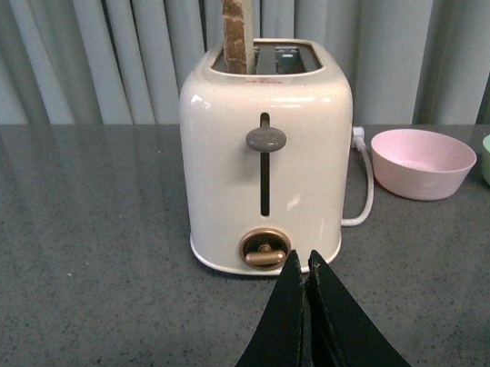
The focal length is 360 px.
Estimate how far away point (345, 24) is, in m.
0.571
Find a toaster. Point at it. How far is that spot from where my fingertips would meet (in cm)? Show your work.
Where the fingertips would meet: at (295, 256), depth ≈ 10.2 cm
Toaster: at (266, 133), depth ≈ 21.2 cm
Ahead = object depth − fingertip depth = 21.2 − 10.2 = 11.0 cm
Right of the fingertips ≈ -0.7 cm
Down from the fingertips ≈ -4.8 cm
Total distance = √(ahead² + right² + down²) = √(11.0² + (-0.7)² + (-4.8)²) = 12.0 cm
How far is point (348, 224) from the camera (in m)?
0.363
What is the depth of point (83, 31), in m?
0.531
